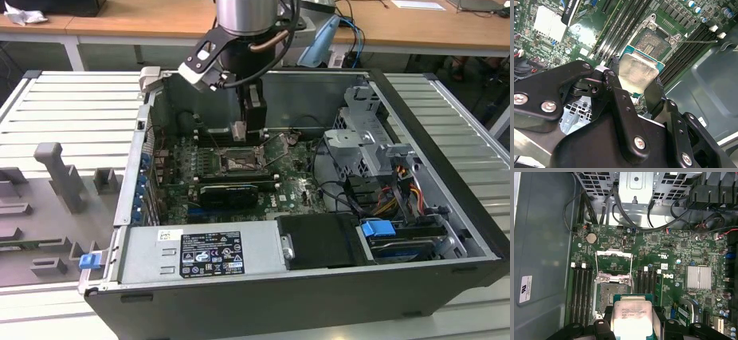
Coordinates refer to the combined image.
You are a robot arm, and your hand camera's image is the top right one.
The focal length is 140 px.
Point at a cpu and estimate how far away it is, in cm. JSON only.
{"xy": [636, 71], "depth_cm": 14.4}
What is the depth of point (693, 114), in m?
0.214
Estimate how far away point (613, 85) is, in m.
0.097
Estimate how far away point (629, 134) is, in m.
0.063
